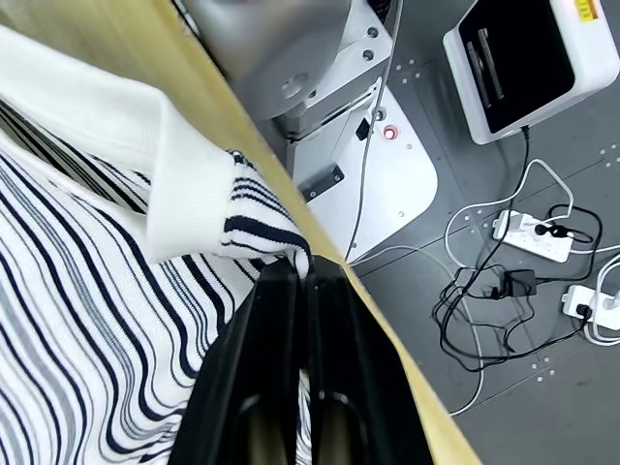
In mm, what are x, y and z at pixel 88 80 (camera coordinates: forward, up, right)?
(107, 62, -83)

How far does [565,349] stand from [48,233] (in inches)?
50.95

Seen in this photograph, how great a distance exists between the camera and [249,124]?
14.6 cm

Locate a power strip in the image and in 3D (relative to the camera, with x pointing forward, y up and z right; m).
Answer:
[543,238], at (0.925, 0.033, 0.725)

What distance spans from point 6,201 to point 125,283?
0.191 ft

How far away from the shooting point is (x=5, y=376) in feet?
0.399

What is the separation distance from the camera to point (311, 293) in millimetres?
71

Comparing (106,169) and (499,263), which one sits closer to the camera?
(106,169)

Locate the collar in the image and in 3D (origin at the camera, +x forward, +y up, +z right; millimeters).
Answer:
[194, 199], at (84, 14, -34)

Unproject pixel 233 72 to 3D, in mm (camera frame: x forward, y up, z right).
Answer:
(159, 96, -43)

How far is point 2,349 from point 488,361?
1.110 metres

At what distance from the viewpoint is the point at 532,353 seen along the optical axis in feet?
3.107

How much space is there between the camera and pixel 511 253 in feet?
3.061

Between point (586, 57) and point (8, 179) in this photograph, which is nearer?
point (8, 179)

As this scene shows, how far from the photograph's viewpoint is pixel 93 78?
4.21 inches

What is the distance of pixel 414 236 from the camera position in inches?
35.00

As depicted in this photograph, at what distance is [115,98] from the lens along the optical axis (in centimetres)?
10.9

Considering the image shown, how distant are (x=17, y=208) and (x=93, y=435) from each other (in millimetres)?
102

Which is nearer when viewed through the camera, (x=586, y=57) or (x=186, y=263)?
(x=186, y=263)
